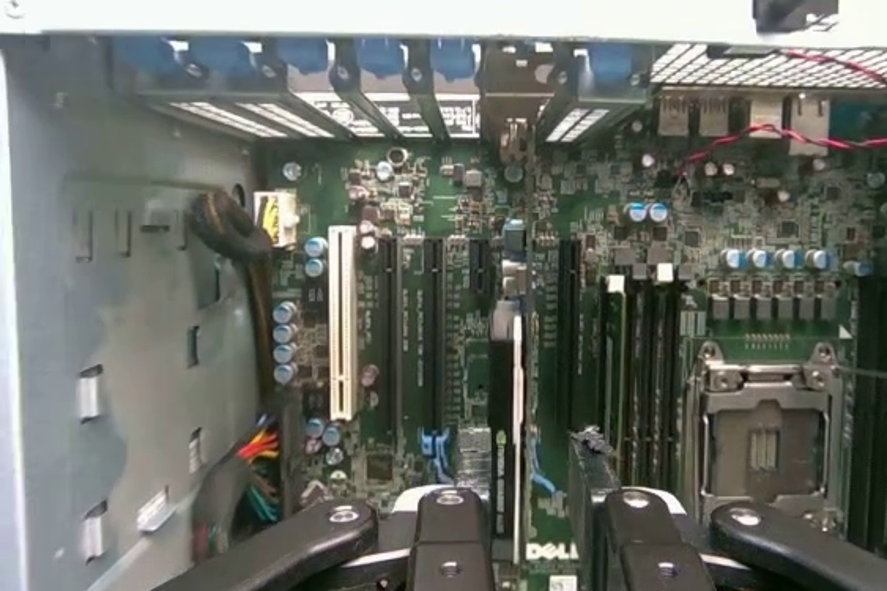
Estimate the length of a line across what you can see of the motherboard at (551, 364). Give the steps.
True size ~ 26.6 cm
Endpoints: (301, 397), (860, 325)
Apparent size = sqrt((860 - 301)**2 + (397 - 325)**2) = 564 px
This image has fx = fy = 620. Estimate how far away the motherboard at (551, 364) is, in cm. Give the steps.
Distance from the camera = focal length * true size / apparent size = 620 * 26.6 / 564 = 29.2 cm
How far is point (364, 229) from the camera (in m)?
0.274
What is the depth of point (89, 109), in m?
0.162
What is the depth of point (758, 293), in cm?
29.0
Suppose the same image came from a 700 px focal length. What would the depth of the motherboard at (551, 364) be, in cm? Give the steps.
Distance from the camera = focal length * true size / apparent size = 700 * 26.6 / 564 = 33.0 cm
